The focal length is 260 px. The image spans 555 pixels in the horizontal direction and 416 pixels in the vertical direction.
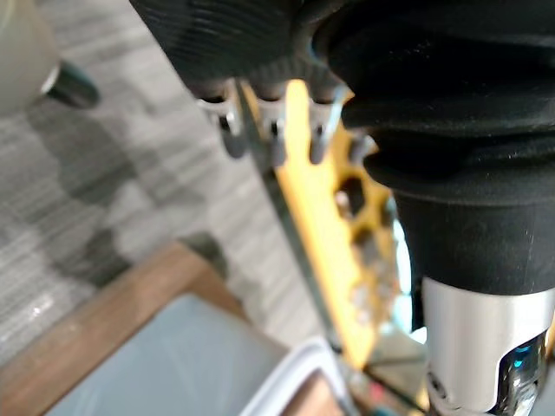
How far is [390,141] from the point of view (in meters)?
0.068

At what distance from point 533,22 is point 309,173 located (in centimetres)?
60.1

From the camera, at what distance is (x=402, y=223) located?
8.2cm

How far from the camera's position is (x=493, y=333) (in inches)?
2.81

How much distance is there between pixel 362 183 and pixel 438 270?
699mm

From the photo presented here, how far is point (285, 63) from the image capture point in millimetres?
84

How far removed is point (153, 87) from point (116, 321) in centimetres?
47.6

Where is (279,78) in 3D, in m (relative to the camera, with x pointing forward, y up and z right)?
(0.091, 0.047, -0.003)

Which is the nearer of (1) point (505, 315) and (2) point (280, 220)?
(1) point (505, 315)

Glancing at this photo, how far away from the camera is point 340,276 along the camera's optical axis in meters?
0.828

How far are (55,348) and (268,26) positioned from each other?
650mm

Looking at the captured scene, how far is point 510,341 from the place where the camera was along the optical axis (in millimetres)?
70

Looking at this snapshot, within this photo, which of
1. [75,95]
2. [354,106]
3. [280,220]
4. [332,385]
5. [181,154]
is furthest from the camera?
[280,220]

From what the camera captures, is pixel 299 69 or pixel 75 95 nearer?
pixel 299 69

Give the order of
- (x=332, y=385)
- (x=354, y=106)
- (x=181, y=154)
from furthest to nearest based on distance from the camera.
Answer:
(x=181, y=154) > (x=332, y=385) > (x=354, y=106)

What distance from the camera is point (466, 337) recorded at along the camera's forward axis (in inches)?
3.03

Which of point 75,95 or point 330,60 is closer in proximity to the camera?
point 330,60

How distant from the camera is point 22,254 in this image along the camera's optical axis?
1.525 feet

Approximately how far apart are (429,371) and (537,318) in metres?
0.044

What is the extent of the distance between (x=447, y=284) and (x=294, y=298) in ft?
3.356

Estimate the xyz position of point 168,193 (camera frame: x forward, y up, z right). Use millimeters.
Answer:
(622, 50, -281)

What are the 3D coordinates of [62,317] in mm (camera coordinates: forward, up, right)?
(524, -207, -452)

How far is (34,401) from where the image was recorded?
40.0 centimetres
